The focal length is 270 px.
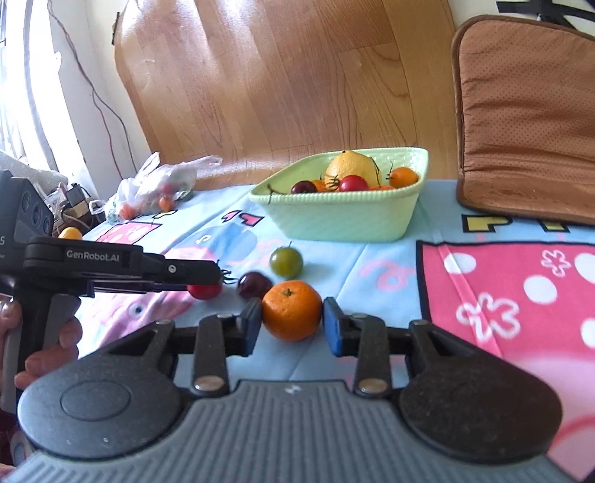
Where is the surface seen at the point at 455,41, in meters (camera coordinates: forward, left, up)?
(0.243, -0.215, 0.257)

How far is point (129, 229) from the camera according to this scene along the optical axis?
474 millimetres

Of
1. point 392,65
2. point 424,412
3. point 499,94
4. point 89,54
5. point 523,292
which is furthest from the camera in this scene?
point 89,54

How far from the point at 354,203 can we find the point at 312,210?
0.132 feet

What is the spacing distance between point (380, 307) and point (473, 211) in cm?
16.4

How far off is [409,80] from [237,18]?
0.992 ft

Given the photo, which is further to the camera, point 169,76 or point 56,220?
point 56,220

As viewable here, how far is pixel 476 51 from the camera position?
0.23 m

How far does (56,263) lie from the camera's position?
0.375ft

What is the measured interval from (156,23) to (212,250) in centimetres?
54.9

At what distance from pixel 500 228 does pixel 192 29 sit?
0.59 m

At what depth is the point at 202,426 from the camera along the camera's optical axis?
41 mm

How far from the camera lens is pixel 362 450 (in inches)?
1.41

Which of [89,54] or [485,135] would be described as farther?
[89,54]

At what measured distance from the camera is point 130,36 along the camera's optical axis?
18.45 inches

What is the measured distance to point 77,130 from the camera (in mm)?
604

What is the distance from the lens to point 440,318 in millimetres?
146

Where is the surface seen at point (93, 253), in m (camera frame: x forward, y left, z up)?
(0.127, 0.109, -0.008)

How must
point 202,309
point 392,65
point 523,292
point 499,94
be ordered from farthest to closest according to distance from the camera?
point 392,65
point 499,94
point 202,309
point 523,292

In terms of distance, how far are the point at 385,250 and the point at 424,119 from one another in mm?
247

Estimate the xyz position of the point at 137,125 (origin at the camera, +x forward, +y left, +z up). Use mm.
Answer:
(668, 440, 326)

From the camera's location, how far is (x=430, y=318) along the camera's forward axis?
149 mm

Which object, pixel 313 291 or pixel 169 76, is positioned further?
pixel 169 76
